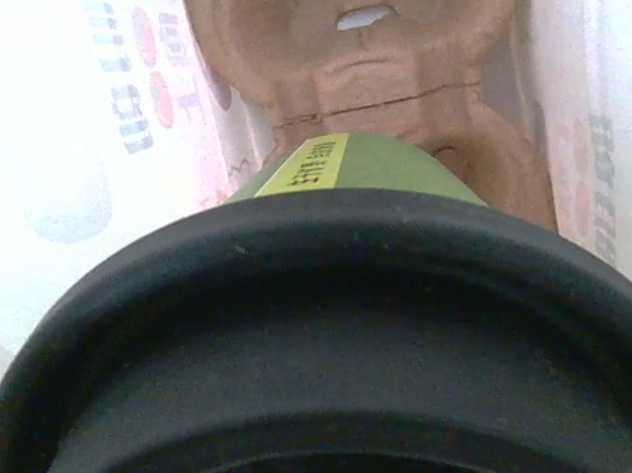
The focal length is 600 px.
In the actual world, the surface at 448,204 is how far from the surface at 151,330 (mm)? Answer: 37 millimeters.
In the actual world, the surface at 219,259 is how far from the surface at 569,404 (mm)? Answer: 40 millimeters.
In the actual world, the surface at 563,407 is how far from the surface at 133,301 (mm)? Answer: 47 millimeters.
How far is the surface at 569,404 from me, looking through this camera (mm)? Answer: 61 millimeters.
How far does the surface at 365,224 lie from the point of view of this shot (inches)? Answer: 2.4 inches.
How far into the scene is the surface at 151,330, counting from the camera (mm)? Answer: 71 millimeters.
